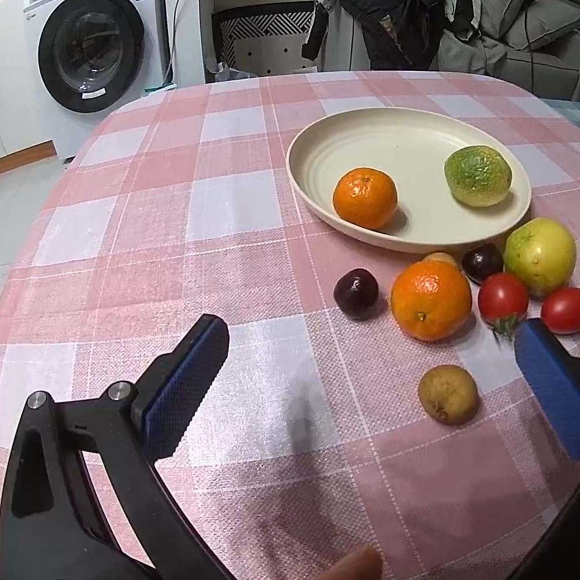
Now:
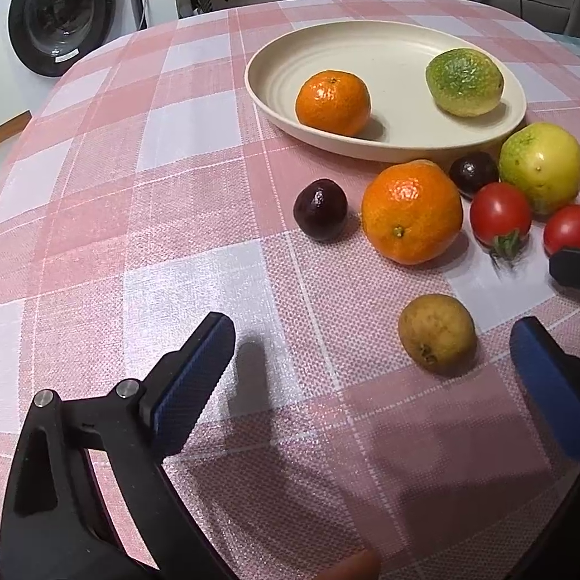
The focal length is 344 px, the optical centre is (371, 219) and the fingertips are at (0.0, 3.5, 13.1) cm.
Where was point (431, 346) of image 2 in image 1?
[443, 404]
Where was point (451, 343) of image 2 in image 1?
[459, 403]
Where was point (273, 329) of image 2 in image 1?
[316, 388]
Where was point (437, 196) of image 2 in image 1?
[452, 291]
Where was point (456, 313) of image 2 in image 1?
[464, 380]
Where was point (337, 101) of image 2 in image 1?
[370, 198]
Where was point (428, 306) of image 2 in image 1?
[442, 375]
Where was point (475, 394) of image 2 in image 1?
[478, 441]
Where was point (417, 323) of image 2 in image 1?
[433, 387]
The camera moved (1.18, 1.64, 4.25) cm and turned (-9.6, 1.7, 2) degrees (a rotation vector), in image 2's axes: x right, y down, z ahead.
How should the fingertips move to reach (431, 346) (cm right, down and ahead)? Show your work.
Same point in image 1: (443, 404)
Lens distortion: too large to triangulate
Estimated depth ≈ 12.7 cm
Right of the camera ≈ 2.4 cm
Down from the camera ≈ 5.0 cm
From the fingertips = (right, down, depth) − fingertips = (2.4, 5.0, 12.7) − (0.0, 3.5, 13.1) = (2.4, 1.5, -0.4) cm
Between the fingers? maybe
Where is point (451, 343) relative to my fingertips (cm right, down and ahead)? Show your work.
Same point in image 1: (459, 403)
Lens distortion: too large to triangulate
Estimated depth ≈ 12.5 cm
Right of the camera ≈ 3.1 cm
Down from the camera ≈ 4.8 cm
From the fingertips = (right, down, depth) − fingertips = (3.1, 4.8, 12.5) − (0.0, 3.5, 13.1) = (3.1, 1.3, -0.6) cm
Between the fingers? maybe
